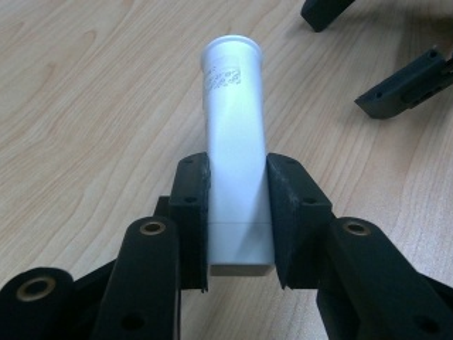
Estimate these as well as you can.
### The white plastic tube less wide than 30 millimeters?
A) Yes
B) No
A

### Depth of the white plastic tube from the viewer?
A) 53 millimeters
B) 131 millimeters
C) 83 millimeters
D) 33 millimeters
C

